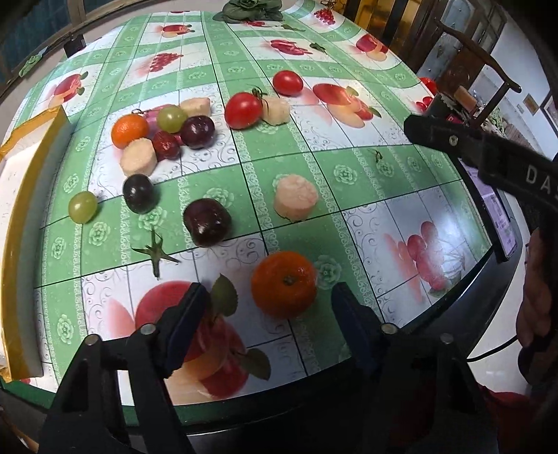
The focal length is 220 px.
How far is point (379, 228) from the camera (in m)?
0.149
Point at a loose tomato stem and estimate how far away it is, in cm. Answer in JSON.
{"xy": [155, 251], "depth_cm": 12.7}
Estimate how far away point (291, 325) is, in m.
0.118
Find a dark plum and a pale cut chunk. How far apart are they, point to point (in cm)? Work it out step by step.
Dark plum: pixel (207, 227), depth: about 11.5 cm
Pale cut chunk: pixel (295, 197), depth: about 13.6 cm
Gap across the image: about 5.5 cm
Depth gap = 13.6 - 11.5 = 2.1 cm
Distance = sqrt(gap across the image^2 + depth gap^2) = sqrt(5.5^2 + 2.1^2) = 5.9 cm
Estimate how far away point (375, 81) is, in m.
0.254
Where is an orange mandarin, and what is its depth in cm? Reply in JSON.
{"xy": [284, 283], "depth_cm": 10.7}
